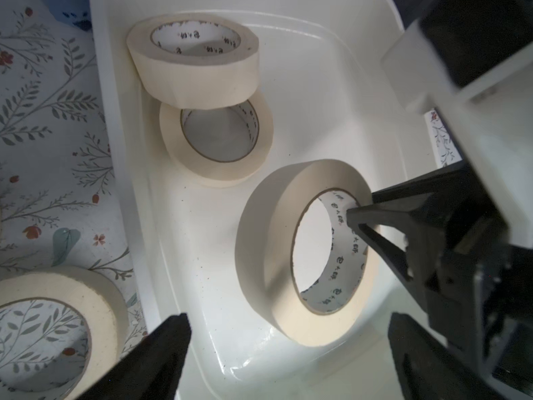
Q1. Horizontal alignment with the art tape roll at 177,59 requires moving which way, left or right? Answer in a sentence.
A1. Relative to my fingers, the art tape roll at 177,59 is on my left.

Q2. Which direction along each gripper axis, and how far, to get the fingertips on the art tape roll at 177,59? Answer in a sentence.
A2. Measured from the fingertips in the gripper frame, the art tape roll at 177,59 lies 8.8 centimetres left, 9.7 centimetres up and 14.9 centimetres forward.

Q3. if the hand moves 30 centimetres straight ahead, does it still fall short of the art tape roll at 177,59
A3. no

